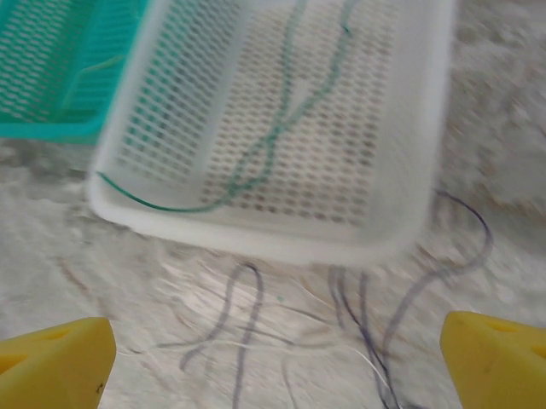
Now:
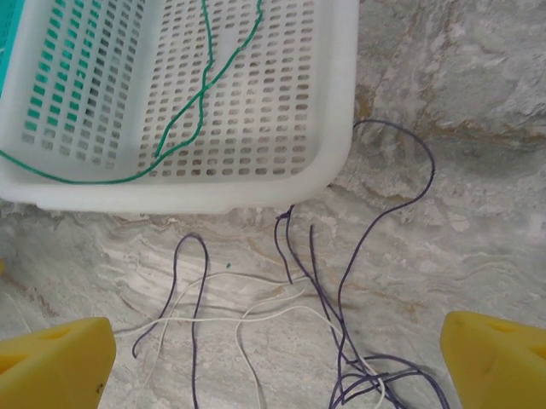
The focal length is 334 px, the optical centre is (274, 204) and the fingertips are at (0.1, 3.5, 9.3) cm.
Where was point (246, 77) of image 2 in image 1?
[315, 127]
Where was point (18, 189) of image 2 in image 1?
[111, 209]
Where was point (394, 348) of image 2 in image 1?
[430, 401]
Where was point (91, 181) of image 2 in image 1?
[165, 206]
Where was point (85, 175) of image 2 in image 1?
[160, 198]
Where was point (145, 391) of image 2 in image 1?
[187, 403]
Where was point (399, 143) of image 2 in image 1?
[455, 212]
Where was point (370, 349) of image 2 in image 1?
[408, 399]
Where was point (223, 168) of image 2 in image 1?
[285, 208]
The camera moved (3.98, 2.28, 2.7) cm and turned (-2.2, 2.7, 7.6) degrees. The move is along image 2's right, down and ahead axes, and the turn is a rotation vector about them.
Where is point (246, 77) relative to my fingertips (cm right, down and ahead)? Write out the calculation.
Match in image 1: (315, 127)
Lens distortion: small
Corrected for the turn = (315, 127) rotated by (2.2, -2.7, -7.6) degrees = (288, 110)
Disparity in x = 288 − 246 = 42 px
Pixels from centre = 288 − 274 = 14 px
Depth = (focal length × move right − pixels from centre × move ahead) ÷ disparity = (334 × 3.98 − 14 × 2.7) ÷ 42 = (1329.32 − 37.8) ÷ 42 = 1291.52 ÷ 42 = 30.8 cm
Right of the camera = (x − centre x) × depth ÷ focal length = (246 − 274) × 30.8 ÷ 334 = -2.6 cm
Down from the camera = (y − centre y) × depth ÷ focal length = (77 − 204) × 30.8 ÷ 334 = -11.7 cm
From the fingertips = (right, down, depth) − fingertips = (-2.6, -11.7, 30.8) − (0.1, 3.5, 9.3) = (-2.7, -15.2, 21.5) cm
Would closing now pinch that exact spot? no
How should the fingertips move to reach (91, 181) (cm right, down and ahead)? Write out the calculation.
Match in image 1: (165, 206)
Lens distortion: small
Corrected for the turn = (165, 206) rotated by (2.2, -2.7, -7.6) degrees = (148, 209)
Disparity in x = 148 − 91 = 57 px
Pixels from centre = 148 − 274 = -126 px
Depth = (focal length × move right − pixels from centre × move ahead) ÷ disparity = (334 × 3.98 − (-126) × 2.7) ÷ 57 = (1329.32 − (-340.2)) ÷ 57 = 1669.52 ÷ 57 = 29.3 cm
Right of the camera ≈ -16.2 cm
Down from the camera ≈ -2.1 cm
From the fingertips = (right, down, depth) − fingertips = (-16.2, -2.1, 29.3) − (0.1, 3.5, 9.3) = (-16.3, -5.6, 20.0) cm
Would closing now pinch that exact spot? no
